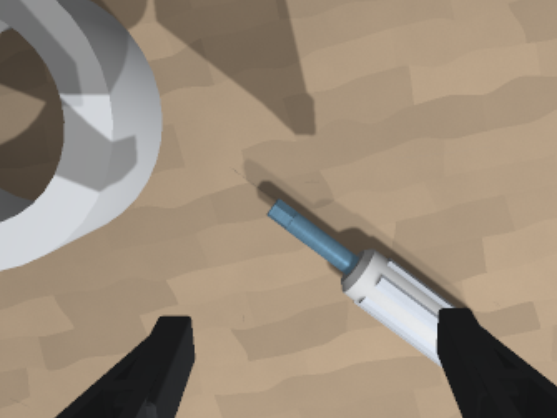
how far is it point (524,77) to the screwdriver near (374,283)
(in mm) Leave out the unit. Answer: 104
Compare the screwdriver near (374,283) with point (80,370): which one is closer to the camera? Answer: screwdriver near (374,283)
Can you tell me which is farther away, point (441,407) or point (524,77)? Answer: point (441,407)
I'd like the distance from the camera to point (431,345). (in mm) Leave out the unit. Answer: 210
